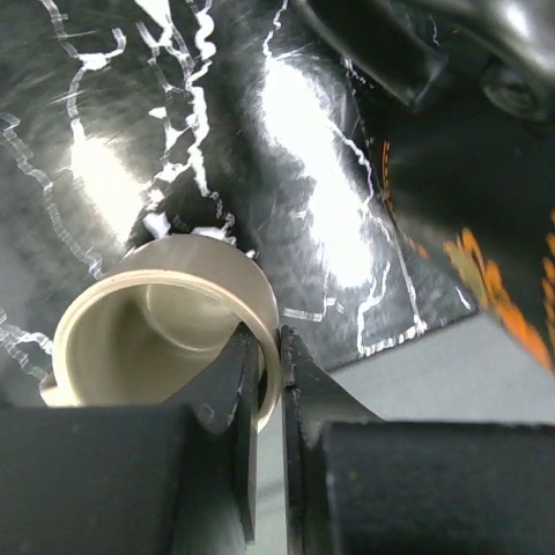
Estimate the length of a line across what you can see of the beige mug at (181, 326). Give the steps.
Actual size ≈ 6.1 cm
Edge pixels: (64, 314), (276, 336)
Apparent size = sqrt((276 - 64)^2 + (336 - 314)^2) = 213 px
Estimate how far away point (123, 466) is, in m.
0.03
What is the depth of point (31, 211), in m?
0.17
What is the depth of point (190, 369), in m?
0.18
